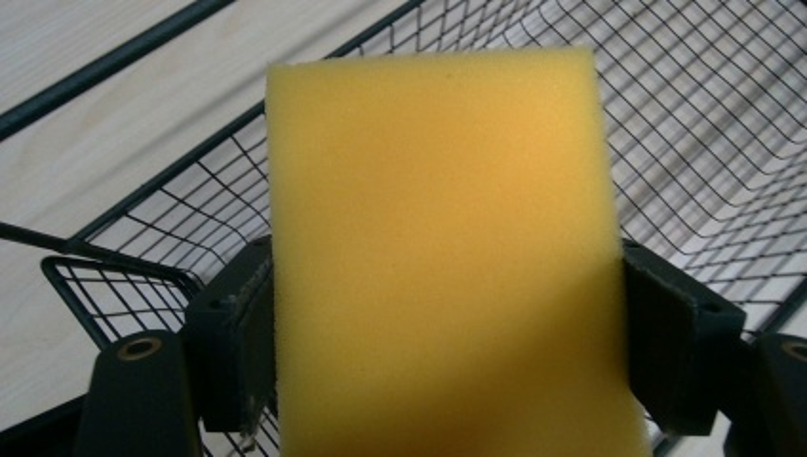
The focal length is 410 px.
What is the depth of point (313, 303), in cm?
7.1
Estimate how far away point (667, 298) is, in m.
0.067
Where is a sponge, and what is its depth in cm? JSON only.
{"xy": [438, 258], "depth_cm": 7.2}
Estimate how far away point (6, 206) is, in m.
0.190
